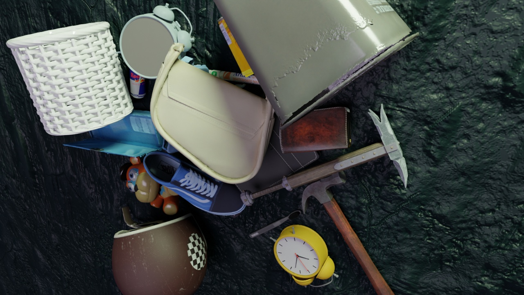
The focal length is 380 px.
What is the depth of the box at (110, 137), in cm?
86.8
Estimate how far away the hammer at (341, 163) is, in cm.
68.6
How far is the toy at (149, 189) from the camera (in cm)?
90.1
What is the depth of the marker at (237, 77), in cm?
71.1
